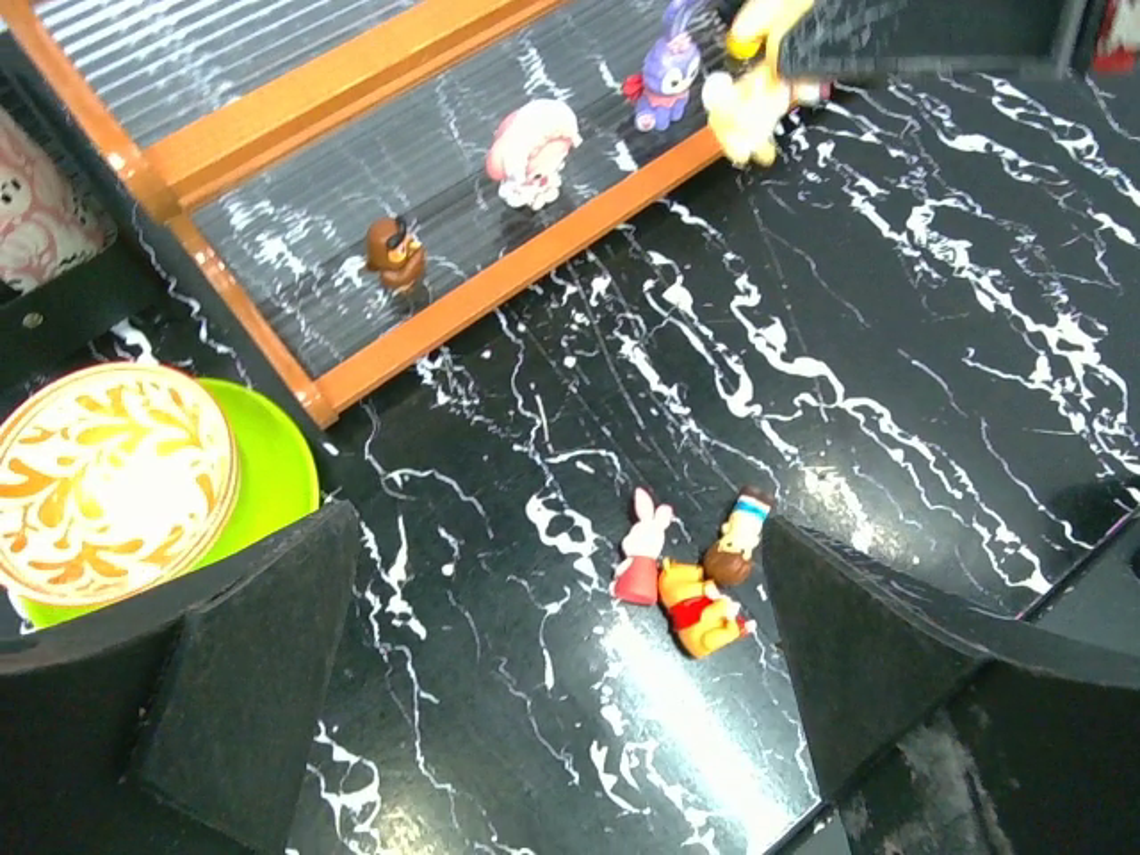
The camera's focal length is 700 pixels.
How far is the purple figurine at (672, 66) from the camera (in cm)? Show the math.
True size ~ 3.1 cm
Edges: (647, 57), (695, 74)
Size in pixels = sqrt((695 - 647)**2 + (74 - 57)**2) = 51 px
Depth = focal length * true size / size in pixels = 700 * 3.1 / 51 = 42.5 cm
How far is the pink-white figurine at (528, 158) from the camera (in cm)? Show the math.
True size ~ 6.5 cm
Edges: (509, 203), (554, 100)
Size in pixels = sqrt((554 - 509)**2 + (203 - 100)**2) = 112 px
Depth = focal length * true size / size in pixels = 700 * 6.5 / 112 = 40.6 cm
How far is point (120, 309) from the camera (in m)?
0.379
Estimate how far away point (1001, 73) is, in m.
0.172
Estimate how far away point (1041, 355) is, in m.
0.416
